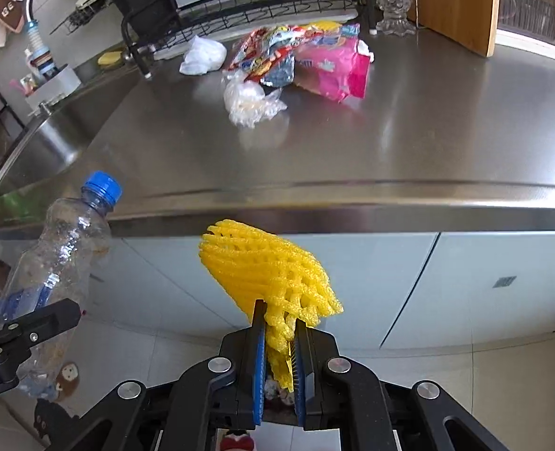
1. Straight-line distance, pixel 308,304 to pixel 77,175 (cm)? Tell me briefly.
Roughly 36.8 cm.
2. Straight-line distance, pixel 304,114 to pixel 195,83 (cm)? Tell me briefly.
Roughly 20.1 cm.
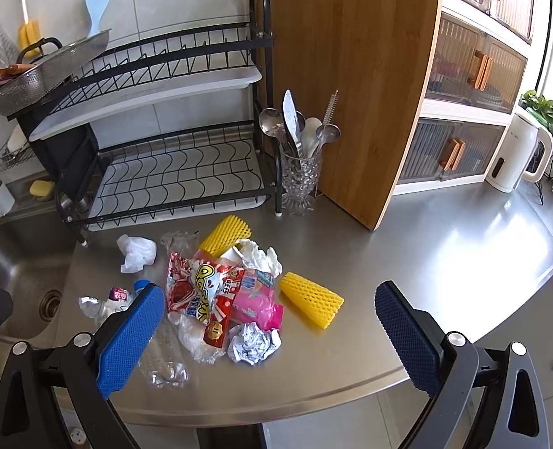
3. Straight-line distance, pixel 436,135 to pixel 428,271 (cm)? Tell me briefly.
Roughly 25.9 cm.
4. Straight-line distance, pixel 401,334 to pixel 199,140 (cm)? Tell me briefly.
Roughly 58.8 cm.
